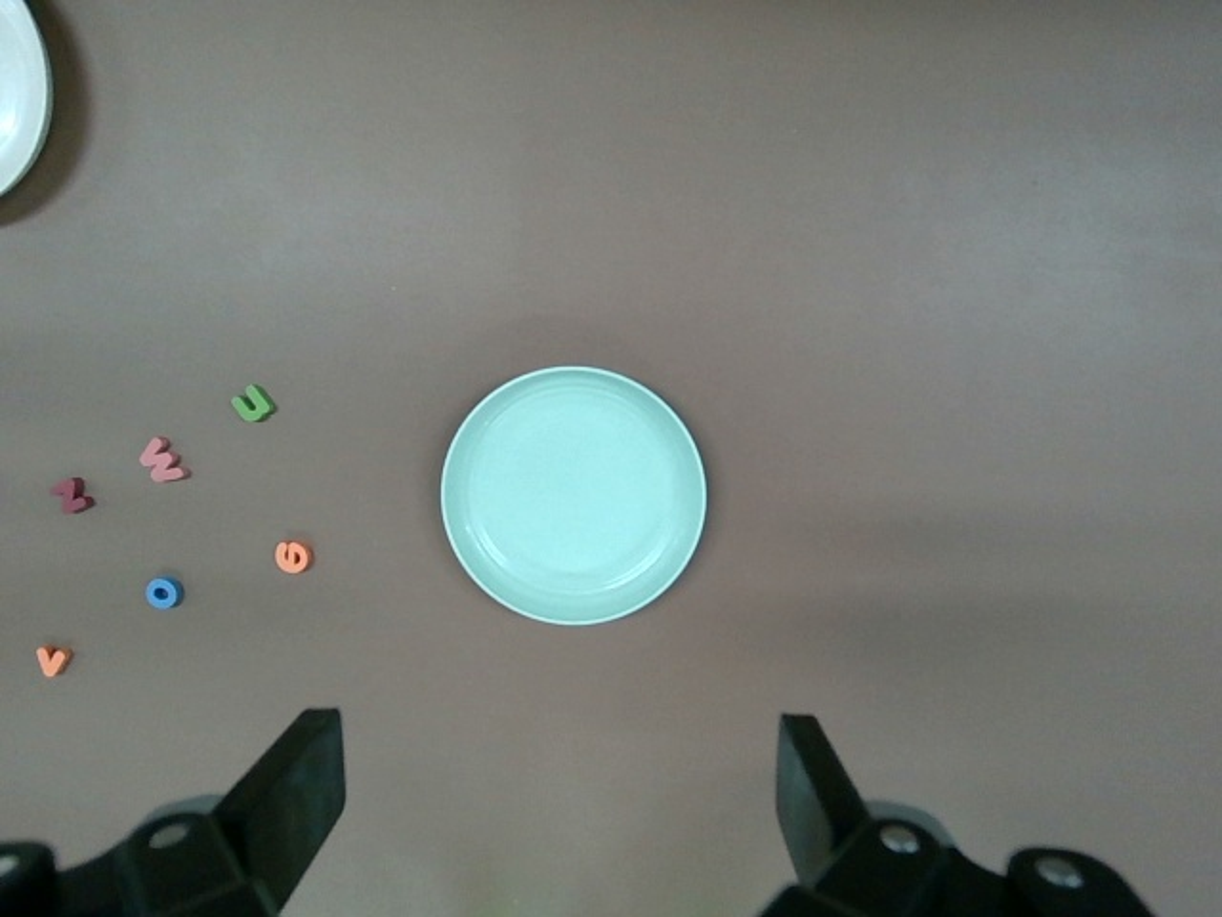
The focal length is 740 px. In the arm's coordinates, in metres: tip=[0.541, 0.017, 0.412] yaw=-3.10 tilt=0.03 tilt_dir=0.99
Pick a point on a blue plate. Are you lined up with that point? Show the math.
Blue plate: pixel (575, 472)
Spot straight below the gripper: (607, 462)
Offset right in the image ≈ -0.024 m
Offset up in the image ≈ -0.008 m
Image right, in the arm's axes = (cos(yaw), sin(yaw)) = (cos(-3.10), sin(-3.10)) = (-0.999, -0.042)
Image up, in the arm's axes = (-sin(yaw), cos(yaw)) = (0.042, -0.999)
Move = offset right × image right + offset up × image up = -0.024 × (-0.999, -0.042) + (-0.008) × (0.042, -0.999) = (0.024, 0.009) m
New position = tip + move = (0.541, 0.017) + (0.024, 0.009) = (0.565, 0.026) m
Length of the move = √(0.024² + 0.009²) = 0.026 m
Lined up (within 0.02 m)? 0.026 ≥ 0.02, so no
